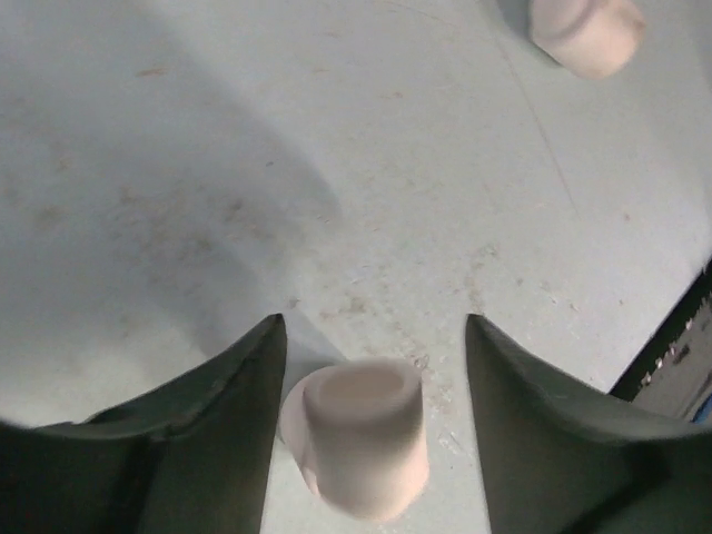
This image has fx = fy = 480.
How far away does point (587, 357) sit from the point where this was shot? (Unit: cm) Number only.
24.1
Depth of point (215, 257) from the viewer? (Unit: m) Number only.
0.159
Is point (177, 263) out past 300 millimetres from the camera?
no
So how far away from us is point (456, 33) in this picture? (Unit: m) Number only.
0.189
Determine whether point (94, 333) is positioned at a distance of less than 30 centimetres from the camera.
yes
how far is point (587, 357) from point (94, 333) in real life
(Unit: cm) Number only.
22.2
